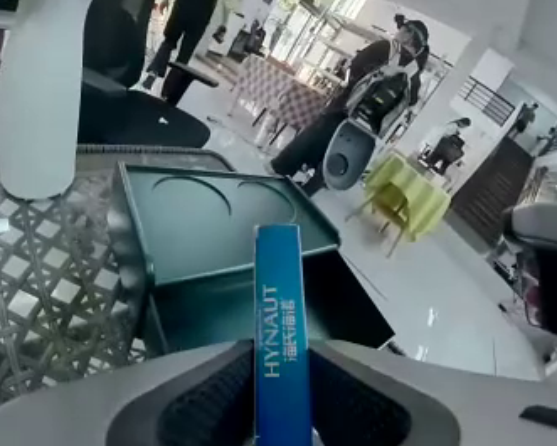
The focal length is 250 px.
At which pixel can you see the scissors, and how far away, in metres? Not in view.
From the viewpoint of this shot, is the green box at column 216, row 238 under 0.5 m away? Yes.
